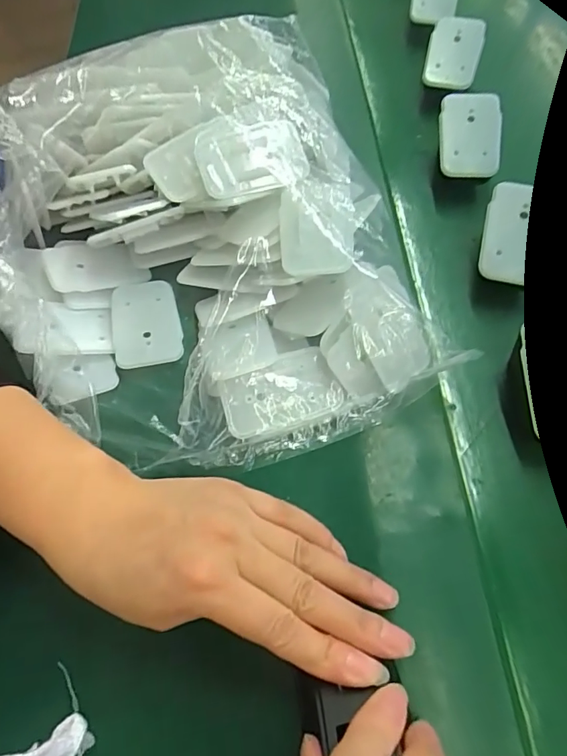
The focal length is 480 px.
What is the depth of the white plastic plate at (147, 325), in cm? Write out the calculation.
Edges: (148, 281), (148, 366)
Physical size: about 5.8 cm
Size in pixels = 366 - 281 = 85 px
Distance = focal length * physical size / size in pixels = 480 * 5.8 / 85 = 32.8 cm
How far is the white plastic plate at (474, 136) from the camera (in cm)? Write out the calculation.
Edges: (470, 93), (470, 178)
Physical size: about 6.2 cm
Size in pixels = 178 - 93 = 85 px
Distance = focal length * physical size / size in pixels = 480 * 6.2 / 85 = 35.0 cm
